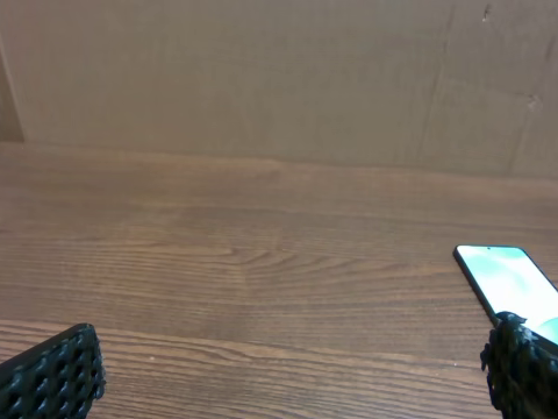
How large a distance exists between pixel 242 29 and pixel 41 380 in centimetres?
55.2

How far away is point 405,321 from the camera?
12.80 inches

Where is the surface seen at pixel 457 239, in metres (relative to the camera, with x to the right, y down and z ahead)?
(0.208, 0.034, 0.437)

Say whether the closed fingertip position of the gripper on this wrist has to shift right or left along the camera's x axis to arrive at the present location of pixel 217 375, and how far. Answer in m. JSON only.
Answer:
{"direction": "left", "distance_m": 0.045}

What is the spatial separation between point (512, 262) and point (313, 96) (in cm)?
34.9

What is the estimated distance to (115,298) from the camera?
34.0cm

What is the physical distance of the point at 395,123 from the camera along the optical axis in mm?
580

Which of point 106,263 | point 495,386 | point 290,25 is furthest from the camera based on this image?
point 290,25

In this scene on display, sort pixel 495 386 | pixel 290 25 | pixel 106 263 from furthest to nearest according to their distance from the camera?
pixel 290 25, pixel 106 263, pixel 495 386

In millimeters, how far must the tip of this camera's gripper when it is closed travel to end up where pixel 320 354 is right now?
216

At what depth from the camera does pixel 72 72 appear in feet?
1.934

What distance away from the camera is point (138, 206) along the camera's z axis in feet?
1.571

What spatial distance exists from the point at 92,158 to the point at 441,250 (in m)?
0.530

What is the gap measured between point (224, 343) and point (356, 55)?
0.435 meters

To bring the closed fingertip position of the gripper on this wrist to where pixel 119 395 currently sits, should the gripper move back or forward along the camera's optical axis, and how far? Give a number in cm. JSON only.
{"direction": "forward", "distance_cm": 16.4}

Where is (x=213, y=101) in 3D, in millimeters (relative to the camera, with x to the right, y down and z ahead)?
(-102, -168, 590)

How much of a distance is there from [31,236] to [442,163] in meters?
0.575

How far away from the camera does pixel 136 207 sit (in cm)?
47.6

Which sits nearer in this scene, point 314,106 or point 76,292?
point 76,292

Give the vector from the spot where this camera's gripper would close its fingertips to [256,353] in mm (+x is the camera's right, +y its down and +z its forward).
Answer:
(-18, 77, 197)

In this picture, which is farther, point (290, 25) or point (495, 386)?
point (290, 25)

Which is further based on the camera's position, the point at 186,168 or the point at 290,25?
the point at 186,168

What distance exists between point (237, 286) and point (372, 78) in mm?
374

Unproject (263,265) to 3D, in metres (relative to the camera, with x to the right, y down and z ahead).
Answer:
(-0.016, 0.057, 0.384)

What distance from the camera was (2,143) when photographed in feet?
2.127

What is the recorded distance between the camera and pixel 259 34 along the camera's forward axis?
540 mm

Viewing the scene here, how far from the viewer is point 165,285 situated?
356 mm
